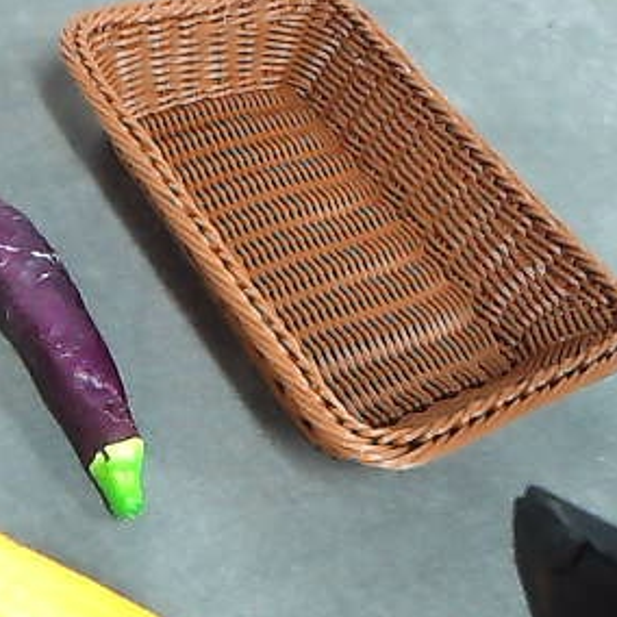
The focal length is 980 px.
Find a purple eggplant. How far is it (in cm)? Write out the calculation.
Location: (7, 263)
Edge pixels: (31, 371), (97, 329)
Size in the image = sqrt((97 - 31)**2 + (371 - 329)**2) = 78 px
Physical size ~ 3.5 cm
Depth = focal length * physical size / size in the image = 980 * 3.5 / 78 = 44.0 cm
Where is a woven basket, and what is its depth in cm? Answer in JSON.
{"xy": [413, 303], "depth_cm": 53.0}
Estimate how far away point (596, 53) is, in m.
0.753
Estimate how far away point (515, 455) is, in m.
0.497
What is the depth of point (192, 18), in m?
0.560
